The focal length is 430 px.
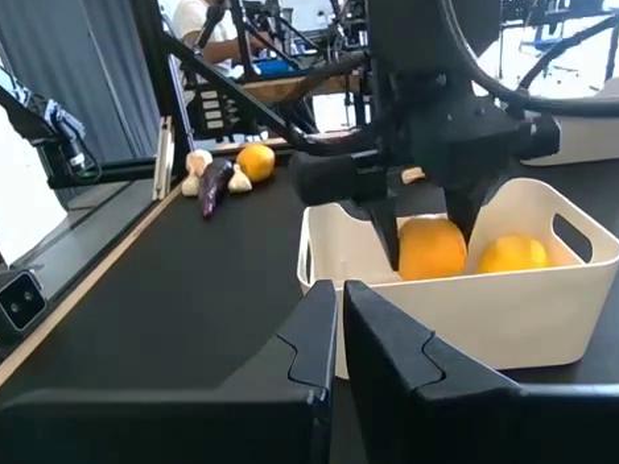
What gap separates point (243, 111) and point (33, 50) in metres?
3.165

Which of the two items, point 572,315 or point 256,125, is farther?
point 256,125

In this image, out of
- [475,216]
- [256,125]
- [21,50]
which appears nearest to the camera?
[475,216]

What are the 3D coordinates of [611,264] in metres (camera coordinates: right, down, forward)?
(0.169, 0.018, 0.236)

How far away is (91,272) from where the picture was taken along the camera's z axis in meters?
0.531

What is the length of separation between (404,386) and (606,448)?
0.031 metres

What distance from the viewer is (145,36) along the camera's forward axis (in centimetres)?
69.5

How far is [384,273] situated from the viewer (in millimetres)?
389

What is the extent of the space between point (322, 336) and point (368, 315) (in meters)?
0.014

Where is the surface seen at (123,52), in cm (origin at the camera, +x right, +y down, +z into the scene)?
(-139.4, -135.0, 318.3)

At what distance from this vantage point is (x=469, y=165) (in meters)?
0.234

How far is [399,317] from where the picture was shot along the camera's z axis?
0.275 feet

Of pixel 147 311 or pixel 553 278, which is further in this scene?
pixel 147 311

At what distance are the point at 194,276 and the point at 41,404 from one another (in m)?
0.464

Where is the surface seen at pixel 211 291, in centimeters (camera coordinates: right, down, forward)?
(-10.3, 6.3, 45.0)

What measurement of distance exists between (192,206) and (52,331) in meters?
0.302

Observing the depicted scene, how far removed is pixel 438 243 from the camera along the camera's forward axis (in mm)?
316

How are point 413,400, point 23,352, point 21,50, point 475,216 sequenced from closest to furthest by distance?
point 413,400 < point 475,216 < point 23,352 < point 21,50

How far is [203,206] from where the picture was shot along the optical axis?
0.639 meters

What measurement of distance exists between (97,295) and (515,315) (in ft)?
1.388

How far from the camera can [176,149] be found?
2.564 feet

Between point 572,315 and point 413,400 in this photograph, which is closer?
point 413,400

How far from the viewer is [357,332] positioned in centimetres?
9.1
